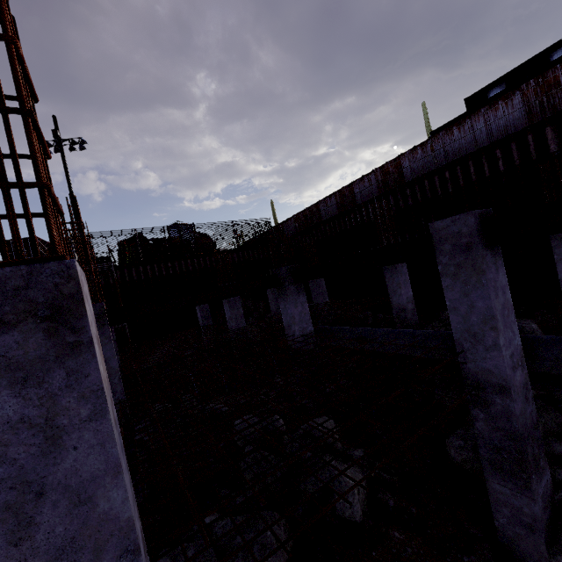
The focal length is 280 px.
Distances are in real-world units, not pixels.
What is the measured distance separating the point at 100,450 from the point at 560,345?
22.2 ft

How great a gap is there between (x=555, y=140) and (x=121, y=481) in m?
14.6

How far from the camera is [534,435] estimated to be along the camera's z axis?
3.99 meters

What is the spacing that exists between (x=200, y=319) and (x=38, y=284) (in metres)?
15.9

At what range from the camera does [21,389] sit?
1339 mm

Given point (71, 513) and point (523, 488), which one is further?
point (523, 488)

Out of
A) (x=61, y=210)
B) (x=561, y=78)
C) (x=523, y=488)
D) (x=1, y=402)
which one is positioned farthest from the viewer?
(x=561, y=78)

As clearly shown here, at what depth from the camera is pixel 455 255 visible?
13.3 feet

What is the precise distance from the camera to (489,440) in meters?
4.15

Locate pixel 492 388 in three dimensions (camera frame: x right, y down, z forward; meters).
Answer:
(3.00, 1.53, 3.99)

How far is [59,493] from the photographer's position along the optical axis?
1.37 m

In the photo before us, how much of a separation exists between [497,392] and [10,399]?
514 cm

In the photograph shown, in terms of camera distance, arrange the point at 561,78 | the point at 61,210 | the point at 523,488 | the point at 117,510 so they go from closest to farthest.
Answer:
the point at 117,510, the point at 61,210, the point at 523,488, the point at 561,78

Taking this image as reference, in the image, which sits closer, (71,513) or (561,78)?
(71,513)

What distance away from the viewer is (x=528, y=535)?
3.96 meters

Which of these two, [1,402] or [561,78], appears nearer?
[1,402]

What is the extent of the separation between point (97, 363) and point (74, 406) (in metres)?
0.22

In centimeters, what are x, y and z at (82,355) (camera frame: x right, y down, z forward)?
(-104, 39, 147)

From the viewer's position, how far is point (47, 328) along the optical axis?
4.63 ft

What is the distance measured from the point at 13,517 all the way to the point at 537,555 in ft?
20.0

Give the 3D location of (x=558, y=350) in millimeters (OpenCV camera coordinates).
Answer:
(4814, 1213, 4883)

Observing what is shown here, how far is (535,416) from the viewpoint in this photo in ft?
13.4

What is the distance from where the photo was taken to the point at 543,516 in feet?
12.7
